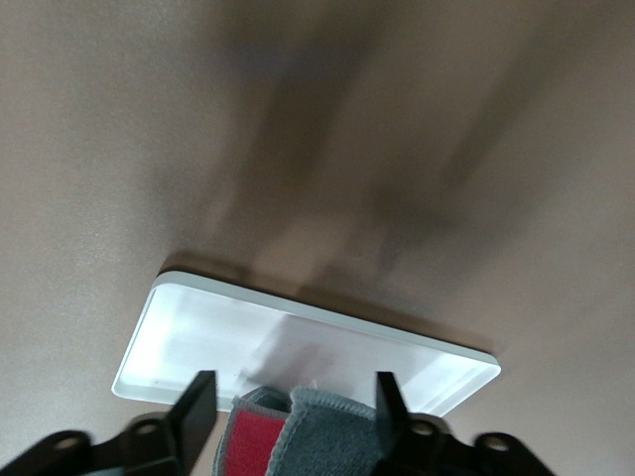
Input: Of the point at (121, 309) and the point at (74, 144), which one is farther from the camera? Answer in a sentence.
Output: Checking the point at (74, 144) against the point at (121, 309), the farther from the camera turns out to be the point at (121, 309).
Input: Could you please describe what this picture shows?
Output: A black two-fingered gripper is near grey and red fabric and a white rectangular tray on a plain brownish-grey surface, with soft shadows falling across it.
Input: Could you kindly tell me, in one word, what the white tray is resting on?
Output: Surface
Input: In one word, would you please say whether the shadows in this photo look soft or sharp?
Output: Soft
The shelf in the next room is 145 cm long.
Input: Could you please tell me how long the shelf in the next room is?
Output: The shelf in the next room is 145 cm long.
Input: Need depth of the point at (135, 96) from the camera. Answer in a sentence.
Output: From the lens, the point at (135, 96) is about 5.2in away.
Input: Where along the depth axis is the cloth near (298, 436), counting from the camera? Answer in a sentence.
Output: The range from the camera to the cloth near (298, 436) is 5.7in.
